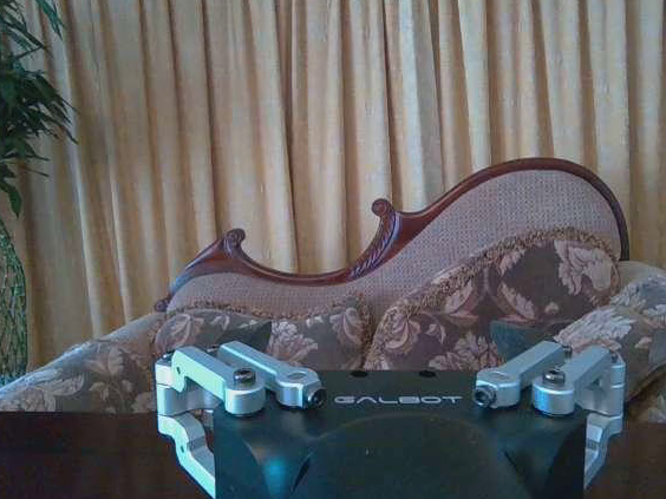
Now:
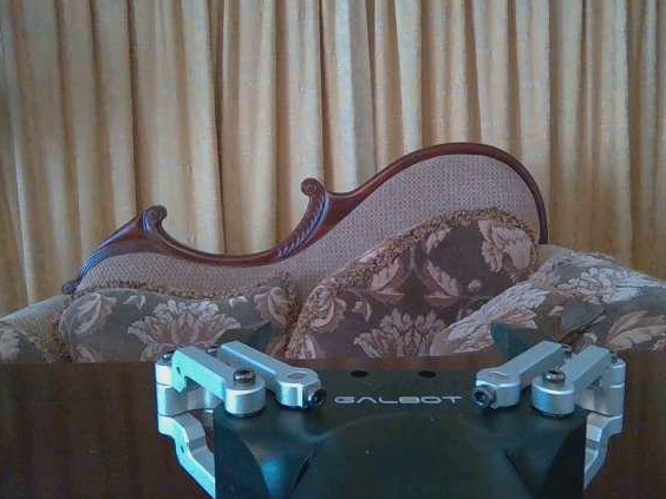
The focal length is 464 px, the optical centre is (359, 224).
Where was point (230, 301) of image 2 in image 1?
[307, 321]
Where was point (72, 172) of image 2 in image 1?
[159, 195]
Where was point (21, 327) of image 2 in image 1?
[124, 345]
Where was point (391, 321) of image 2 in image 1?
[466, 344]
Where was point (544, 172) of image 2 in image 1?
[624, 182]
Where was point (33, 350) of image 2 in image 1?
[135, 368]
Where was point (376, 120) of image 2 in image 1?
[443, 134]
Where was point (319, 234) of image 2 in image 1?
[390, 253]
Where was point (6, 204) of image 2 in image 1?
[104, 226]
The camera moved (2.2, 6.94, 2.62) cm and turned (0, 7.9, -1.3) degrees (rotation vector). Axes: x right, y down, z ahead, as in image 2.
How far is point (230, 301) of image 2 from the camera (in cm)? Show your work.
Same point in image 1: (307, 321)
Lens distortion: small
Corrected for the turn = (307, 321) rotated by (0, -7.9, 1.3) degrees = (239, 322)
Disparity in y = 322 − 301 = 21 px
Pixels from centre = 322 − 224 = 98 px
Depth = (focal length × move down − pixels from centre × move ahead) ÷ disparity = (464 × 6.94 − 98 × 2.62) ÷ 21 = (3220.16 − 256.76) ÷ 21 = 2963.4 ÷ 21 = 141.1 cm
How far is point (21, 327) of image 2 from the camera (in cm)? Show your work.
Same point in image 1: (124, 345)
Lens distortion: small
Corrected for the turn = (124, 345) rotated by (0, -7.9, 1.3) degrees = (34, 349)
Disparity in y = 349 − 327 = 22 px
Pixels from centre = 349 − 224 = 125 px
Depth = (focal length × move down − pixels from centre × move ahead) ÷ disparity = (464 × 6.94 − 125 × 2.62) ÷ 22 = (3220.16 − 327.5) ÷ 22 = 2892.66 ÷ 22 = 131.5 cm
